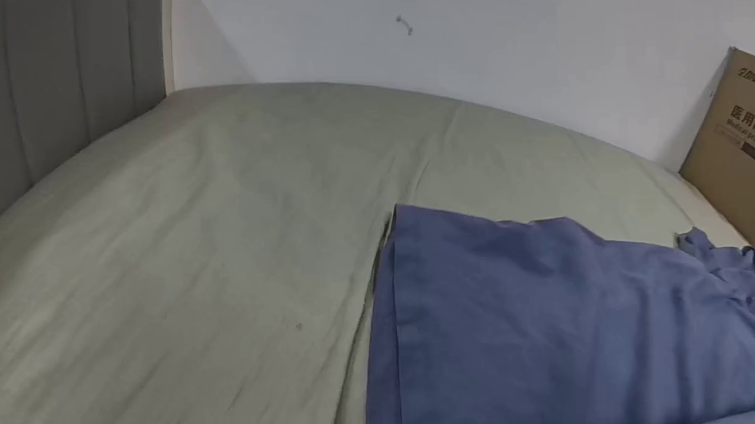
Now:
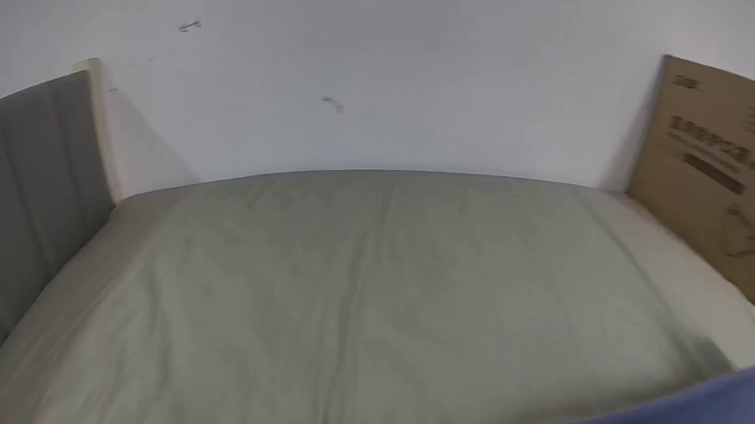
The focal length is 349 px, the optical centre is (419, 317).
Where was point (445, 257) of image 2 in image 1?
[509, 164]
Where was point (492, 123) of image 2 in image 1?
[560, 74]
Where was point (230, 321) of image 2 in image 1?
[280, 169]
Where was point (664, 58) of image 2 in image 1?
[731, 50]
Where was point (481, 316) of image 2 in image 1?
[547, 212]
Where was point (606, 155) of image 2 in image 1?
[665, 131]
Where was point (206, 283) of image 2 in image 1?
[258, 143]
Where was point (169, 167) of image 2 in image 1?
[228, 65]
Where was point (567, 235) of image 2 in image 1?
[625, 182]
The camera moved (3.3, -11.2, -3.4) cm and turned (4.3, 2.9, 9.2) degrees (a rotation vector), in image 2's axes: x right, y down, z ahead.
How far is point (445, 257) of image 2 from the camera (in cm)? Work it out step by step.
Same point in image 1: (509, 164)
Lens distortion: too large to triangulate
Depth by eye ≈ 52.0 cm
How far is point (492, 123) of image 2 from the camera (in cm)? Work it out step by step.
Same point in image 1: (560, 74)
Lens distortion: too large to triangulate
Depth by eye ≈ 78.9 cm
